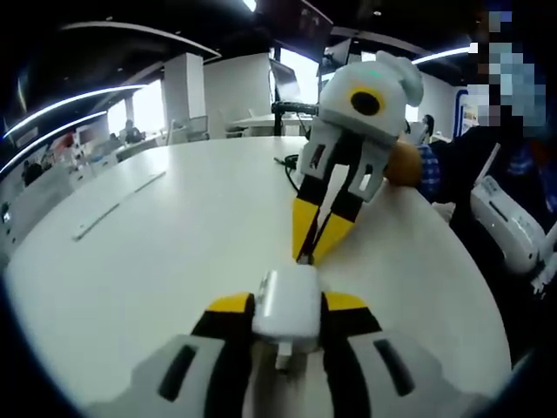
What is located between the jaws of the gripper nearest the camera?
A small white block-like object
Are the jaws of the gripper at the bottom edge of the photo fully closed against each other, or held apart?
Held apart
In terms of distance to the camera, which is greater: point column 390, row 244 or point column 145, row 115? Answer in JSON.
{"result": "point column 145, row 115"}
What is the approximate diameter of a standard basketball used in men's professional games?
A standard men's basketball is approximately 24 centimetres in diameter.
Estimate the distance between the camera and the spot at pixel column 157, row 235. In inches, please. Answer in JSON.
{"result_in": 7.2}
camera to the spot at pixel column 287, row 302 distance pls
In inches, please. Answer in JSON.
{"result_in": 3.3}
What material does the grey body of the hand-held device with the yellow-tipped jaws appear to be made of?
It appears to be made of plastic.
